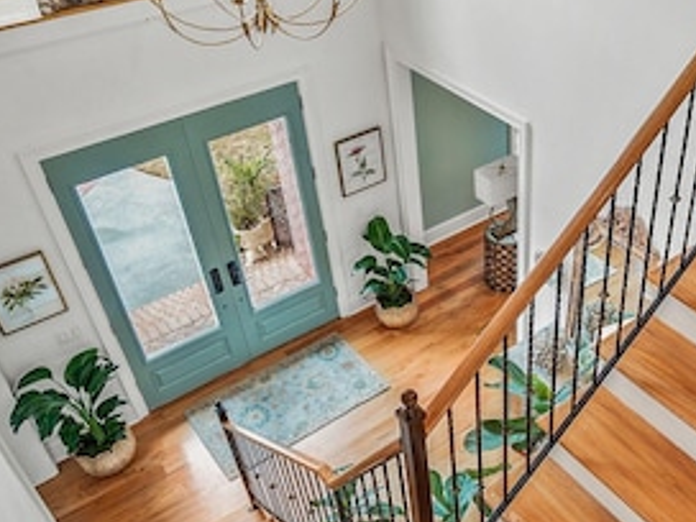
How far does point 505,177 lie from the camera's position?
6455 mm

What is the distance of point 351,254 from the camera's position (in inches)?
268

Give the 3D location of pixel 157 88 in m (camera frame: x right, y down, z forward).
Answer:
(-1.19, -1.13, 5.48)

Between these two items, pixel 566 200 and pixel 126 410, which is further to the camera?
pixel 126 410

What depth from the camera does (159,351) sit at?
6.36 meters

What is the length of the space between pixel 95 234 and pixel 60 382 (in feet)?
3.49

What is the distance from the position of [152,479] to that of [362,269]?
225 centimetres

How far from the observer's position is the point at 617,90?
13.6 ft

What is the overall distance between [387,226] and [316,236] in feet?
1.98

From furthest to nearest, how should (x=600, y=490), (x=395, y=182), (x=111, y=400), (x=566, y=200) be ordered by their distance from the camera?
(x=395, y=182) > (x=111, y=400) > (x=566, y=200) > (x=600, y=490)

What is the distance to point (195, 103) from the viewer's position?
564cm

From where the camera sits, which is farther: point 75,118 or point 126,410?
point 126,410

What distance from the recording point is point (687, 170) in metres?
4.05

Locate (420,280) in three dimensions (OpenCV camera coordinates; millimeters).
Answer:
(699, 180, 7166)

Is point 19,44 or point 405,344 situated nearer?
point 19,44

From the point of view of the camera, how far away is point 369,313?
7.04 m

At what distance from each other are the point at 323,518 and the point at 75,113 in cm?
293

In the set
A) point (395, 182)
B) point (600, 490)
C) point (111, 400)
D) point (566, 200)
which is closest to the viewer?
point (600, 490)

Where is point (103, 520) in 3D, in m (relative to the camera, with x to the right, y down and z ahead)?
(-1.54, 1.71, 5.52)

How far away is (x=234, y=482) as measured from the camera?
5.65m

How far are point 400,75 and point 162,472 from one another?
11.3 feet

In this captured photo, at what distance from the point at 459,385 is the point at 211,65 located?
12.3 feet

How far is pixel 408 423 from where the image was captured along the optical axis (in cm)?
250
